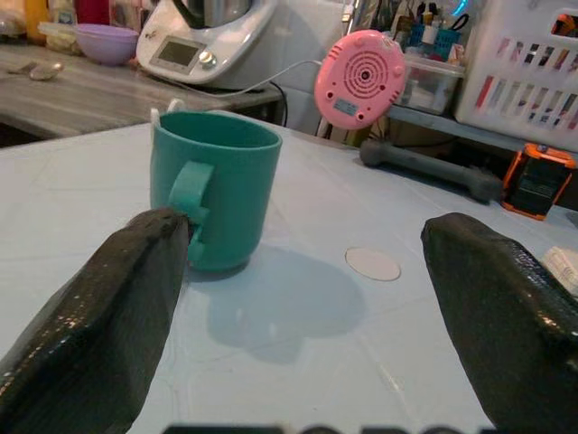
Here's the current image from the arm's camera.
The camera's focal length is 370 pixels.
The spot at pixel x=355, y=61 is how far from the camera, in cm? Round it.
57 centimeters

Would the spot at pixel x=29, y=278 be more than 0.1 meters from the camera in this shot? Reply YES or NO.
YES

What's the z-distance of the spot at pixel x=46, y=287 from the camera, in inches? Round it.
8 inches

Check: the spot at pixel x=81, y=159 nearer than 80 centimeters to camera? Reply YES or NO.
YES

